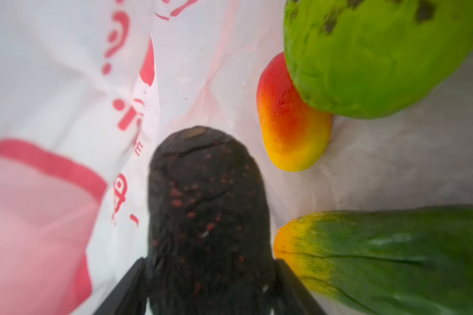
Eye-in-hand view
toward the green round fruit at (382, 32), the camera-relative depth direction for the red-yellow mango: closer
Horizontally, the gripper falls on this side of the green round fruit at (382, 32) in the photo: left
Gripper direction (vertical, image) to get closer to the red-yellow mango: up.
The answer for where the green round fruit at (382, 32) is vertically in the image relative to the red-yellow mango is up.
